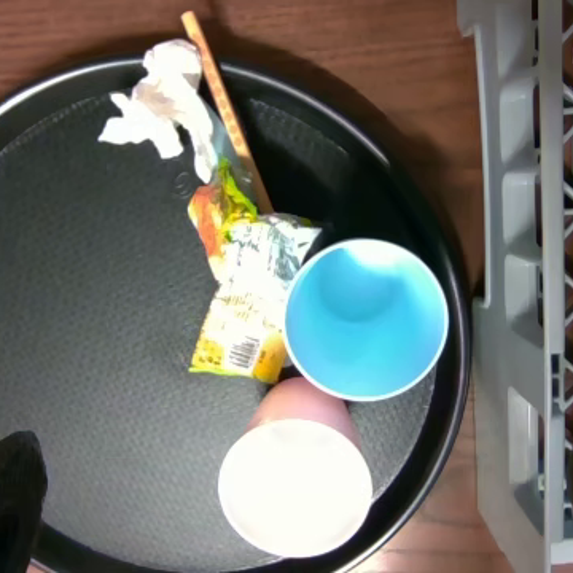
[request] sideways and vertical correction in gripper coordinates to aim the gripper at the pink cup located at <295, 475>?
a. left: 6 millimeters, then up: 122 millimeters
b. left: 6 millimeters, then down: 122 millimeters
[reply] b
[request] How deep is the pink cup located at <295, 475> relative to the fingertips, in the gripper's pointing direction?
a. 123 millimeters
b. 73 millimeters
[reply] a
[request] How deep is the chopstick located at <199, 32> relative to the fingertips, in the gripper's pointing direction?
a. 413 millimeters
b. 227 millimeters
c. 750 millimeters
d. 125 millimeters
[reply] b
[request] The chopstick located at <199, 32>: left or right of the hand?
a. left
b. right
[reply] a
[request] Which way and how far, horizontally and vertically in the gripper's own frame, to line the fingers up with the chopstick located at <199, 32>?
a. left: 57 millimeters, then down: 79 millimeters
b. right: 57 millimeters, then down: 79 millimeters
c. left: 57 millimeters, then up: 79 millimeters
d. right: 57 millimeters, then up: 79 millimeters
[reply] c
